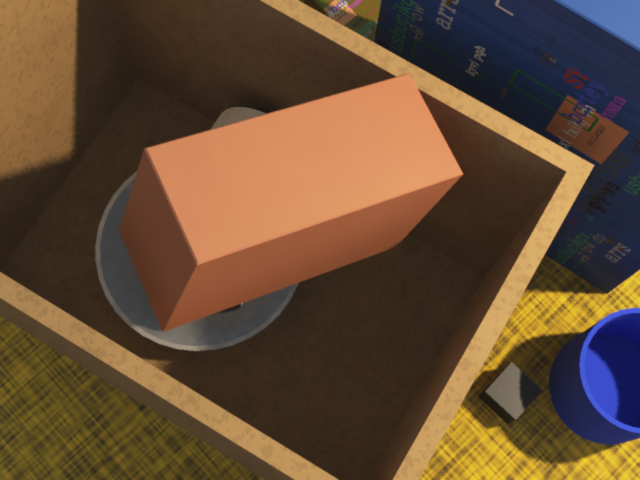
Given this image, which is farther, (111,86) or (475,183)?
(111,86)

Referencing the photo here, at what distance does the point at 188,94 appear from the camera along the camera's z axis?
712 mm

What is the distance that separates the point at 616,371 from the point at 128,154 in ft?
1.19

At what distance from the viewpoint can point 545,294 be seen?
2.334 feet

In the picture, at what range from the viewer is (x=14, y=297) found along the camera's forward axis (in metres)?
0.48

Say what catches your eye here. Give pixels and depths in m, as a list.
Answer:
- block [510,393]: 0.666 m

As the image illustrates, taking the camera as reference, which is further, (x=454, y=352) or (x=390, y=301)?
(x=390, y=301)

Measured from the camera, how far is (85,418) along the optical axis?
0.68 meters

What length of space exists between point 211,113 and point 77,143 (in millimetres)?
93

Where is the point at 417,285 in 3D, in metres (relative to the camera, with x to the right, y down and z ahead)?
(0.066, 0.031, 0.707)

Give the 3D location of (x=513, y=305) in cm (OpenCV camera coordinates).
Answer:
(8.9, 3.0, 48.3)

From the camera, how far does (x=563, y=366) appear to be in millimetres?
662

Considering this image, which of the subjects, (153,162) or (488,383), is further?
(488,383)

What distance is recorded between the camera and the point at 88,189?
0.72 meters

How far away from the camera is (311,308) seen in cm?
70.1

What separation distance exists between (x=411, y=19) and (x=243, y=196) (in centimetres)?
15.4

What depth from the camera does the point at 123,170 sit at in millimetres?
723

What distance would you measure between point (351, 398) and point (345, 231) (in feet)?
0.71
